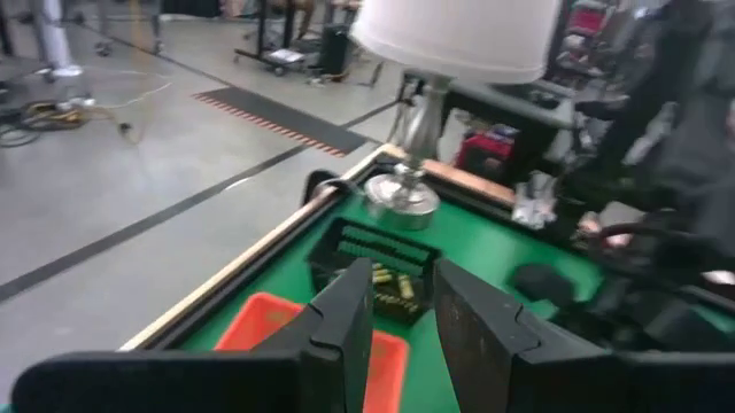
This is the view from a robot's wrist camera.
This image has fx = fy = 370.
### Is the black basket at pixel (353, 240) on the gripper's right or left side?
Left, judging by the image.

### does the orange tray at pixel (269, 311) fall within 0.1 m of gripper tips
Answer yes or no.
No.

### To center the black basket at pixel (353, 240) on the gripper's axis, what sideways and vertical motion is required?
Go 0.035 m left and 0.156 m down.

